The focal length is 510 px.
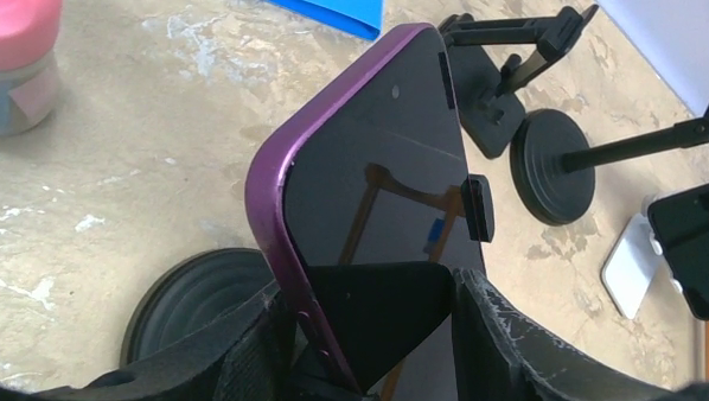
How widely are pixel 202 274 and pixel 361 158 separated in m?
0.19

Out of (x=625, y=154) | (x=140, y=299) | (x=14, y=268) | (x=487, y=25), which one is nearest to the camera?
(x=14, y=268)

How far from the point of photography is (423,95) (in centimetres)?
13.7

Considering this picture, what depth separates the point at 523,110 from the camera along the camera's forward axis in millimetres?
451

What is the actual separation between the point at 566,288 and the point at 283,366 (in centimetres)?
40.6

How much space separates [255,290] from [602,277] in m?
0.36

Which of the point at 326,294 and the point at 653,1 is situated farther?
the point at 653,1

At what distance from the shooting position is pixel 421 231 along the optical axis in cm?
13.9

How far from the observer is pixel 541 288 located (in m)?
0.44

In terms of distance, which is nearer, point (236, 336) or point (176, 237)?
point (236, 336)

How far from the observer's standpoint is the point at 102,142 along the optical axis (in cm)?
28.0

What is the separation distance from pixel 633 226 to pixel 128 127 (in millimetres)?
492

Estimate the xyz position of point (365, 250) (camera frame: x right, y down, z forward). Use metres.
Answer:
(0.003, 0.011, 0.117)

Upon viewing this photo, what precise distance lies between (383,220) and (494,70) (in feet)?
1.18

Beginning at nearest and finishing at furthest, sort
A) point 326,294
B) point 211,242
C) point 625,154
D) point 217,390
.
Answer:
point 217,390, point 326,294, point 211,242, point 625,154

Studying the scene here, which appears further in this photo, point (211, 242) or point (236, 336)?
point (211, 242)

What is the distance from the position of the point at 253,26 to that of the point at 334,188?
258 mm

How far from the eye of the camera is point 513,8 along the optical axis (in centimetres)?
48.1

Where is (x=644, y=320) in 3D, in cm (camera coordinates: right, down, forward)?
(31.5, 13.1, 52.2)

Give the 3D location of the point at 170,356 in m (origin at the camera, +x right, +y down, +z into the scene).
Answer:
(-0.031, 0.027, 0.091)

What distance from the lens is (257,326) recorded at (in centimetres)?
10.4

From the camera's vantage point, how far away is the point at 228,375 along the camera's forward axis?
0.281ft

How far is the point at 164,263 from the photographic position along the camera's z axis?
0.941 ft
